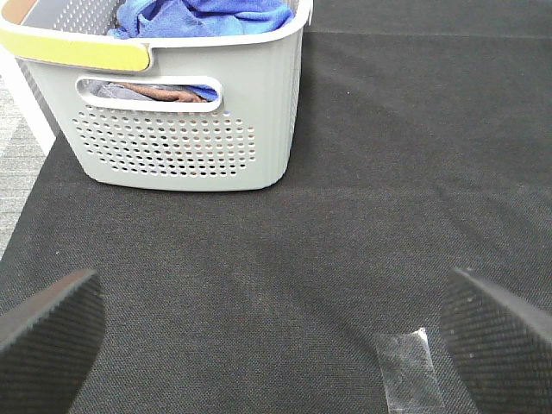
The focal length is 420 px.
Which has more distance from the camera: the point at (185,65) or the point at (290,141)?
the point at (290,141)

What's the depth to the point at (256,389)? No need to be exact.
about 0.34 metres

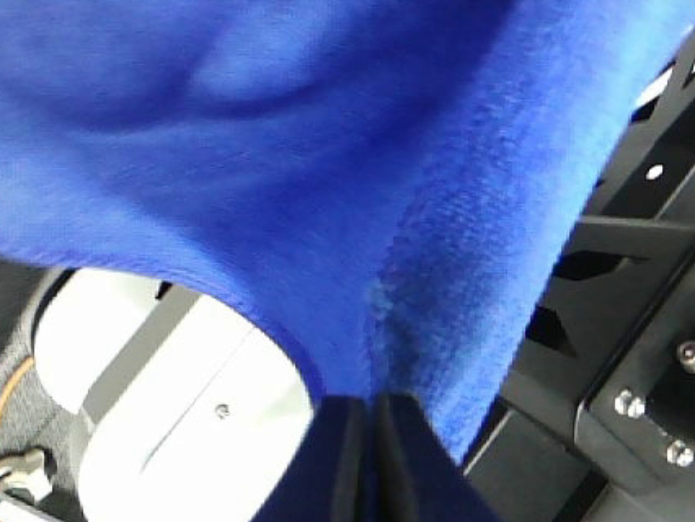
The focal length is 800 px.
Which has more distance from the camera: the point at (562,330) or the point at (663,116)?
the point at (663,116)

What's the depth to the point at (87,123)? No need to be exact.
about 0.19 metres

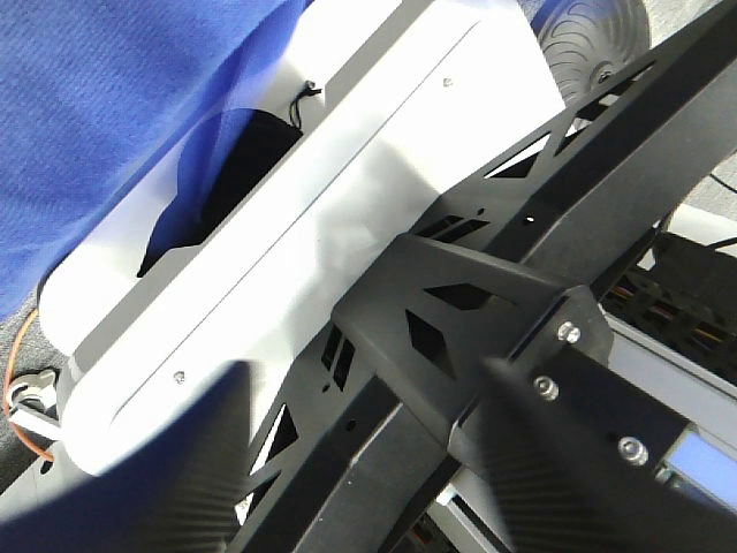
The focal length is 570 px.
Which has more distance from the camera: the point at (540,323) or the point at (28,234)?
the point at (540,323)

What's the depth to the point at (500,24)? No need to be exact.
about 0.42 metres

